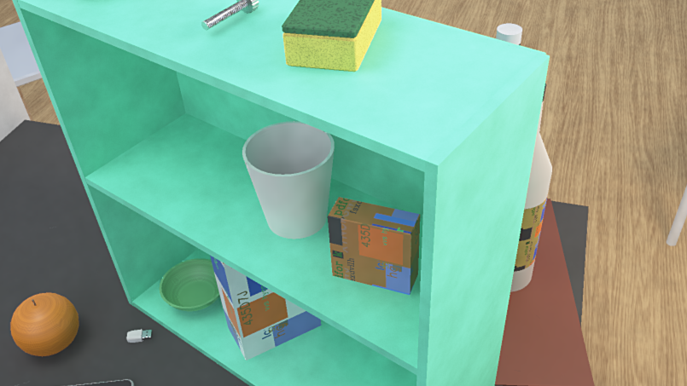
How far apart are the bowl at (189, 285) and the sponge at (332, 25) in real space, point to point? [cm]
55.1 centimetres
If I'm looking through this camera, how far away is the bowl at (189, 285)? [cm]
94.4 centimetres
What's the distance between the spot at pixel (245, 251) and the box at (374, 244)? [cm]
14.9 centimetres
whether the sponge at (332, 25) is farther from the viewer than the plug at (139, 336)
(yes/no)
No
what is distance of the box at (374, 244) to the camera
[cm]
60.5 centimetres
